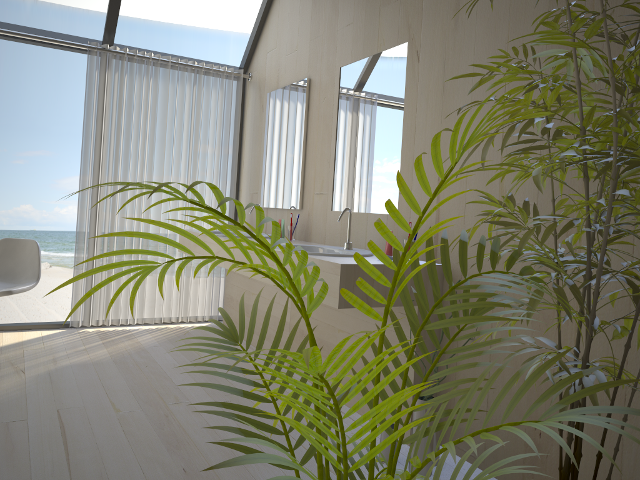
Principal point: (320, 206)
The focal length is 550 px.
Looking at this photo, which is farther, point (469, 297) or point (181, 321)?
point (181, 321)

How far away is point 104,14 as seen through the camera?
44.6 feet

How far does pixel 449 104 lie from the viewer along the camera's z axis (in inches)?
96.7

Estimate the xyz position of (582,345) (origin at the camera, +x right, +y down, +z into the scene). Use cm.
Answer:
(86, 46, 182)

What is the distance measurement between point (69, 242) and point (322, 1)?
463 inches

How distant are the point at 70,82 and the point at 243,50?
170 inches

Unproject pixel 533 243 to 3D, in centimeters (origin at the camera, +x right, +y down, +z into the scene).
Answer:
(78, 13, 202)

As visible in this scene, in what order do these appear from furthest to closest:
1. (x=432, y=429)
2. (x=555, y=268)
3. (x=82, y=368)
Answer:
(x=82, y=368), (x=555, y=268), (x=432, y=429)

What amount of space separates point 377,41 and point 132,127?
2.13m

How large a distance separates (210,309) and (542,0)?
336 cm

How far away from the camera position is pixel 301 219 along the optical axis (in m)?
3.65

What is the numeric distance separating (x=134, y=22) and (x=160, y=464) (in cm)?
1363

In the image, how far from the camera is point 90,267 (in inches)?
159

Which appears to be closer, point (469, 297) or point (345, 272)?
point (469, 297)

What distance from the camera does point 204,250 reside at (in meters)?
3.69

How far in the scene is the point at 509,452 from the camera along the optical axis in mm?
2060

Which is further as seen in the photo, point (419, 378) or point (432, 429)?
point (419, 378)

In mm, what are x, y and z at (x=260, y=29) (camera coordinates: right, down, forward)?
(-477, -1420, 4421)

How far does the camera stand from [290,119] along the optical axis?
3.82 m

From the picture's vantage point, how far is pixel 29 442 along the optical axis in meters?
2.17

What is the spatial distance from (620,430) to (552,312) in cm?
136

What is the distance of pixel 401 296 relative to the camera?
943 millimetres

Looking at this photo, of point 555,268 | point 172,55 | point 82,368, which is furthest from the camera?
point 172,55
